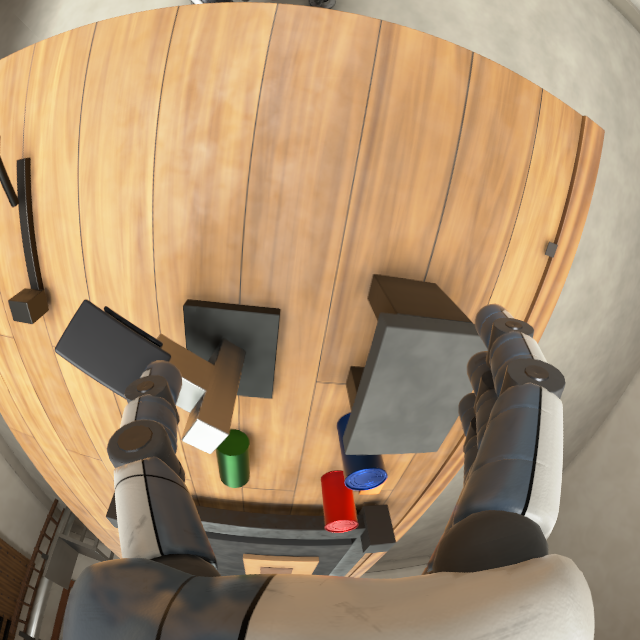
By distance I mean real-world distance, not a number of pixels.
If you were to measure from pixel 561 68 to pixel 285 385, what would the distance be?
1767mm

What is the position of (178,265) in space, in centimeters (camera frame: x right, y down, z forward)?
(-19.7, -7.6, 39.6)

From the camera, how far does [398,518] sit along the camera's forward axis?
82.8cm

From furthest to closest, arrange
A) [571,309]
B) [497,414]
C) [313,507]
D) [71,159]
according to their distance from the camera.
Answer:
[571,309] → [313,507] → [71,159] → [497,414]

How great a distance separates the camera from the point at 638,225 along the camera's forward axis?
1165mm

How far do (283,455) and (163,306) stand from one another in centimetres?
39.0

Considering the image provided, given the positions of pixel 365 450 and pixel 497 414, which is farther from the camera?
pixel 365 450

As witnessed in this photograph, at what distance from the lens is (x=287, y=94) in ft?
0.985

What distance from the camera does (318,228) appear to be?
38.8 centimetres

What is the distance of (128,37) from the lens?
0.227 meters

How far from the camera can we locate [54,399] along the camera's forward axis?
510 millimetres

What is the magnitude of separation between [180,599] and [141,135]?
17.47 inches

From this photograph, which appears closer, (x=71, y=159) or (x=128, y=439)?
(x=128, y=439)

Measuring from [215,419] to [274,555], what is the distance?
0.705 m

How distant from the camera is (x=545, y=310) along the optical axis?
0.464m

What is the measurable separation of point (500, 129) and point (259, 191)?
0.346 metres

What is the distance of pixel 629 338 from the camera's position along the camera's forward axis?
64.05 inches

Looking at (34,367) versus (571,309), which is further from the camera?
(571,309)

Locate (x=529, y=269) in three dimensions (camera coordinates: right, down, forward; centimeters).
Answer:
(35.1, -8.5, 43.3)

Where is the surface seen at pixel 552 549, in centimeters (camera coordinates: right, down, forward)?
(282.4, 278.7, 225.6)

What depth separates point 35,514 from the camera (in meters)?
2.027

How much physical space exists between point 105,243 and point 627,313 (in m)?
2.838

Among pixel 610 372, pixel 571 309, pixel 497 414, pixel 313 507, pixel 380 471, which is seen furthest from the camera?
pixel 610 372
